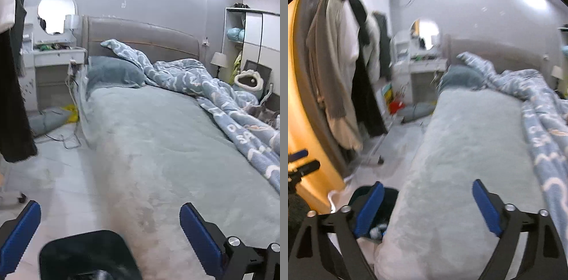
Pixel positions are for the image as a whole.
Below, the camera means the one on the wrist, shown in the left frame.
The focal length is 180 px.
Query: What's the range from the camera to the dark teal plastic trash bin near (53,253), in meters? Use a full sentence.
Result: Seen from the camera, the dark teal plastic trash bin near (53,253) lies at a depth of 0.335 m.
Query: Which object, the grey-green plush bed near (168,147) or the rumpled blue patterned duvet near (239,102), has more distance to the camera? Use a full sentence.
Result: Looking at the grey-green plush bed near (168,147) and the rumpled blue patterned duvet near (239,102), the one further back is the rumpled blue patterned duvet.
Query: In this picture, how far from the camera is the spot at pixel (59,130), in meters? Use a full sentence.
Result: The range from the camera to the spot at pixel (59,130) is 1.367 m.
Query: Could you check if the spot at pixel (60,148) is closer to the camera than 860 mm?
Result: no
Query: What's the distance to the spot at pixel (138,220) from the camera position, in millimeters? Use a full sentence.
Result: The range from the camera to the spot at pixel (138,220) is 352 mm.
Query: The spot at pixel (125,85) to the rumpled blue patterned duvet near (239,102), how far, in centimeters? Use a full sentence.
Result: Measured in 3D, the distance from the spot at pixel (125,85) to the rumpled blue patterned duvet near (239,102) is 81.0 cm.
